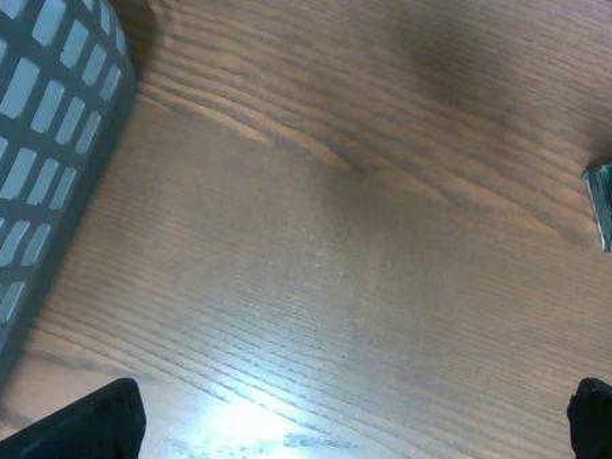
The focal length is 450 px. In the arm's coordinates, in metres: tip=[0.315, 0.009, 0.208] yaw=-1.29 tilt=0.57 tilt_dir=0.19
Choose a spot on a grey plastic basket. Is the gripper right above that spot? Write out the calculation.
Grey plastic basket: at (22, 73)
Going straight down, the gripper lands at: (330, 328)
Error right in the image ≈ -0.142 m
Error up in the image ≈ 0.119 m
Image right, in the arm's axes = (cos(yaw), sin(yaw)) = (cos(-1.29), sin(-1.29)) = (0.277, -0.961)
Image up, in the arm's axes = (-sin(yaw), cos(yaw)) = (0.961, 0.277)
Move = error right * image right + error up * image up = -0.142 * (0.277, -0.961) + 0.119 * (0.961, 0.277) = (0.075, 0.169) m
New position = tip + move = (0.315, 0.009) + (0.075, 0.169) = (0.390, 0.178) m
Length of the move = sqrt(0.075^2 + 0.169^2) = 0.185 m
Lined up (within 0.02 m)? 0.185 >= 0.02, so no
